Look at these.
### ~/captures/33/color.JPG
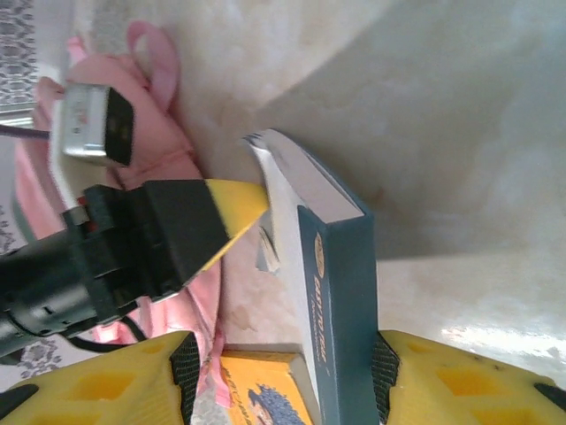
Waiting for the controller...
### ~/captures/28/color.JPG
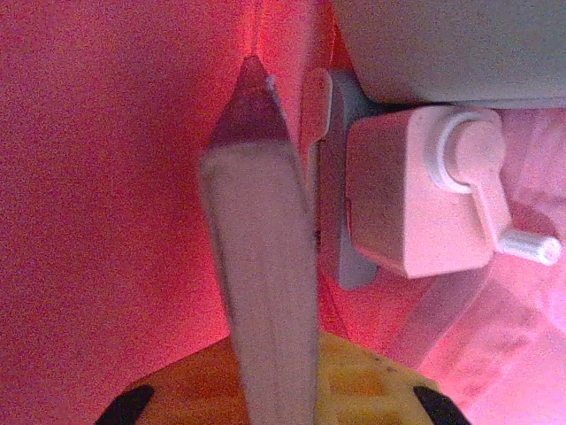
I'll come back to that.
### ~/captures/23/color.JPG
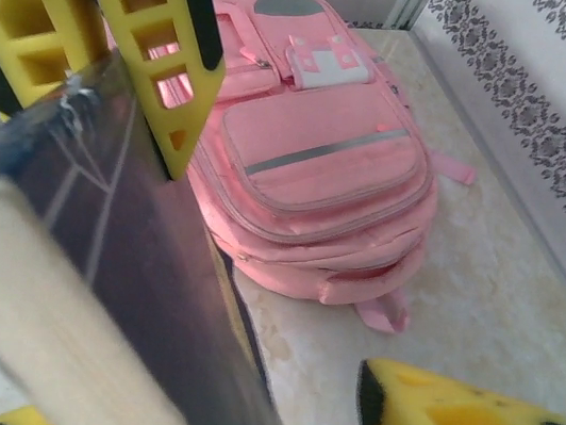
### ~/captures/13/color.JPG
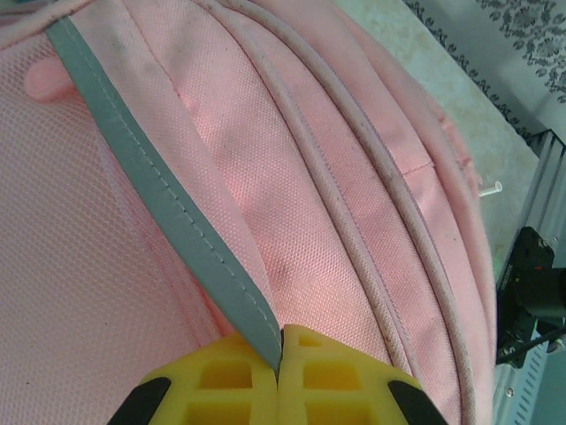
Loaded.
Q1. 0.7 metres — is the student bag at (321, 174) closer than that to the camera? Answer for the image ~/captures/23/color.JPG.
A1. yes

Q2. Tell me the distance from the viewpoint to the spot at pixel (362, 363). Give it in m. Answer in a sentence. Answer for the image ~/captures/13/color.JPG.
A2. That's 0.070 metres.

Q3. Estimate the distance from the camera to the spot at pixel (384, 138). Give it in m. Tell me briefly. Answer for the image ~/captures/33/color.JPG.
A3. Depth: 0.153 metres.

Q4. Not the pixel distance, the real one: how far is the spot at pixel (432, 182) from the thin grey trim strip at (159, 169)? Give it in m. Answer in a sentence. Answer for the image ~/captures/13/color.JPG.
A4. They're about 0.120 metres apart.

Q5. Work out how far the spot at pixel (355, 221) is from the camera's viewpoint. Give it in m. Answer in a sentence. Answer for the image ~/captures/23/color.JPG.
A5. The spot at pixel (355, 221) sits about 0.431 metres away.

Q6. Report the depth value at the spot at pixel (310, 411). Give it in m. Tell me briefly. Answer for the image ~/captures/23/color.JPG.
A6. Around 0.410 metres.

